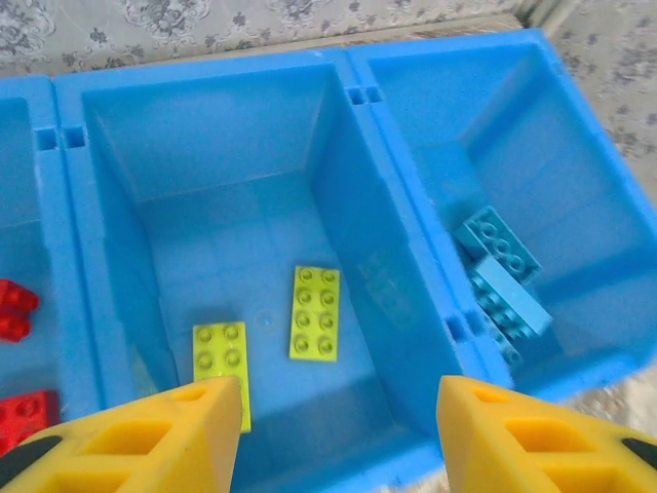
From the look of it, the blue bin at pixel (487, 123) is 33.3 cm from the camera.
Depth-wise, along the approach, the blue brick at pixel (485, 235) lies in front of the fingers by 22.2 cm.
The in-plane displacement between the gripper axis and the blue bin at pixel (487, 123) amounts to 12.3 cm right and 2.1 cm up.
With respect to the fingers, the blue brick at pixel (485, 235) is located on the right.
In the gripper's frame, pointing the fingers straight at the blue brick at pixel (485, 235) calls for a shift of 11.5 cm right and 5.7 cm down.
